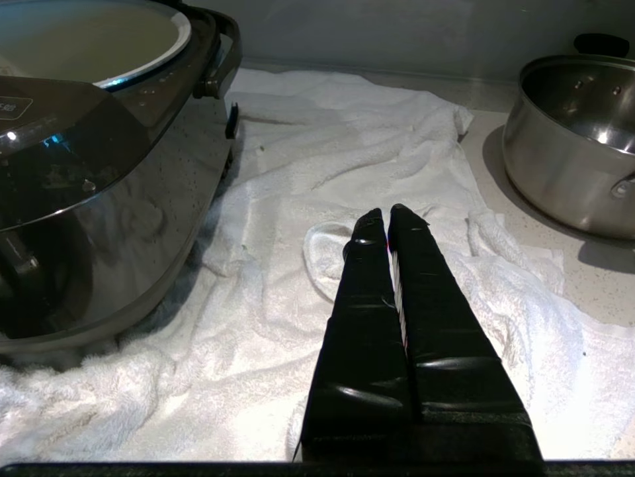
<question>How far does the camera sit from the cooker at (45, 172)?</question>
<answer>22.4 centimeters</answer>
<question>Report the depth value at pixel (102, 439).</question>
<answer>28.8 centimeters</answer>
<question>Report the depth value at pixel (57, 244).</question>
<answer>24.6 centimeters</answer>
